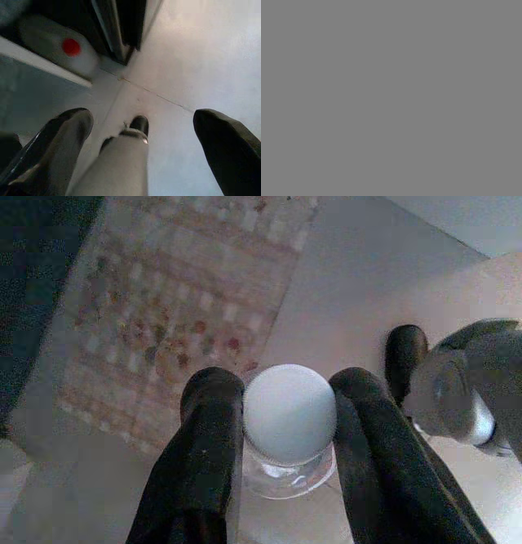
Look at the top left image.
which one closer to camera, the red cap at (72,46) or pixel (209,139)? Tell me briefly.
Pixel (209,139), it seems.
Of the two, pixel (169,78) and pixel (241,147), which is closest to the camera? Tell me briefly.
Closer: pixel (241,147)
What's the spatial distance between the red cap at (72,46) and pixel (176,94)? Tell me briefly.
About 40.3 cm, straight-line.
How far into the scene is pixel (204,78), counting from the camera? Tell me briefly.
Its depth is about 62.5 cm.
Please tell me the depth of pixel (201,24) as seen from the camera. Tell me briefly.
63.8 cm from the camera.
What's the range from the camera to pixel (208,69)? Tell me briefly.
Maybe 62.6 cm.
